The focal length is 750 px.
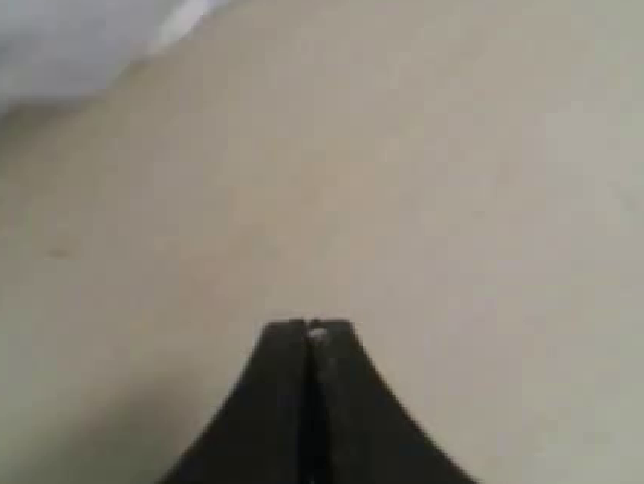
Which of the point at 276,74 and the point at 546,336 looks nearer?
the point at 276,74

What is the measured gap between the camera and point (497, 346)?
148 millimetres

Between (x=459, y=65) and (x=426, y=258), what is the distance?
3.4 centimetres

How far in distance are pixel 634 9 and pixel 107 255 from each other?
0.10 m

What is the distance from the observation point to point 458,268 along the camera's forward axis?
138mm

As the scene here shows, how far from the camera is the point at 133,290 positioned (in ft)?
0.40

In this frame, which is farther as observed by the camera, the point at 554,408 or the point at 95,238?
the point at 554,408

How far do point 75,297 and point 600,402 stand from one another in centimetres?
10.7

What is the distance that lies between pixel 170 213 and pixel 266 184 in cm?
1.6

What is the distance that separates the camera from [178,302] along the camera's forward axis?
0.12 m

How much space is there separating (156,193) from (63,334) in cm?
2.7

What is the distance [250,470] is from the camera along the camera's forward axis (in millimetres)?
78

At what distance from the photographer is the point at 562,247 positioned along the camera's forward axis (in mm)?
144

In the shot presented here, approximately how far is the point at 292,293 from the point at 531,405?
0.06 meters

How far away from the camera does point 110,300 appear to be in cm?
12.1

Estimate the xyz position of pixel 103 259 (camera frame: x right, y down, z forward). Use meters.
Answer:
(-0.034, 0.003, 0.118)

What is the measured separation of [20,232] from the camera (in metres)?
0.11

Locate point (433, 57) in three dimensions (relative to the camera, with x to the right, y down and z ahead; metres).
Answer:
(0.018, -0.030, 0.122)

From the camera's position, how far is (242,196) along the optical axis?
0.12m

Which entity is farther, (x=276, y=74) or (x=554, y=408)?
(x=554, y=408)

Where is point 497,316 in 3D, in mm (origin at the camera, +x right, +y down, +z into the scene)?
(33, 14, 145)
